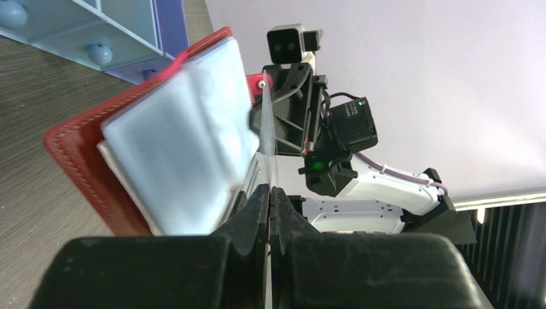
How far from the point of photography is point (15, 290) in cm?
18.9

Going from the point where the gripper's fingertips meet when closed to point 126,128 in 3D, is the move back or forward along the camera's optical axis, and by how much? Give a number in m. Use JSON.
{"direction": "back", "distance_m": 0.035}

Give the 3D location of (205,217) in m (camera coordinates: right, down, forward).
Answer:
(-0.040, 0.037, 0.165)

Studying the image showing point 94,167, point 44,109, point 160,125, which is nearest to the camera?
point 94,167

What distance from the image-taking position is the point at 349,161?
429 mm

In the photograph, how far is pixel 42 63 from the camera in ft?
0.764

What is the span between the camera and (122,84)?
32.7cm

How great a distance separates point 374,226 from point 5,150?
0.531 metres

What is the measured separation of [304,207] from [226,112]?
0.399 meters

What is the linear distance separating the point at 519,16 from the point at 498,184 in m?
0.466

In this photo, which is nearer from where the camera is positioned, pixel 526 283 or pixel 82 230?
pixel 82 230

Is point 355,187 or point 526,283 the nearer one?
point 355,187

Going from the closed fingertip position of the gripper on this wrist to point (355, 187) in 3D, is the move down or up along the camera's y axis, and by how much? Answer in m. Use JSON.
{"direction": "down", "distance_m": 0.032}

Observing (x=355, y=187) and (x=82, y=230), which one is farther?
(x=355, y=187)

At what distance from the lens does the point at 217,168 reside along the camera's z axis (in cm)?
18.1

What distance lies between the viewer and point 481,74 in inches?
27.61

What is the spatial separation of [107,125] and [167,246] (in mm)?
94

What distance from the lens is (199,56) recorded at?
0.564 ft

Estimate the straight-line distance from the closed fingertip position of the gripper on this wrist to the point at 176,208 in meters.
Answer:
0.047

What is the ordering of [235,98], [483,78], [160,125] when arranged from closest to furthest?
[160,125] < [235,98] < [483,78]

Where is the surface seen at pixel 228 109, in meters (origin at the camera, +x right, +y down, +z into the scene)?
(-0.031, -0.032, 0.196)

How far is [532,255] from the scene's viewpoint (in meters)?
2.855

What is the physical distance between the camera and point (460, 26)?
65.9 cm

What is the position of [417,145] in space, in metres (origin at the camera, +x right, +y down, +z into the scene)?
(0.417, -0.027, 0.798)

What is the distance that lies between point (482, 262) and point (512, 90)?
4035 mm

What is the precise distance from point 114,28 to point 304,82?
18.2 centimetres

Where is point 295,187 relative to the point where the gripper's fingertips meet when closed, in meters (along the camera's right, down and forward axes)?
(0.074, 0.086, 0.746)
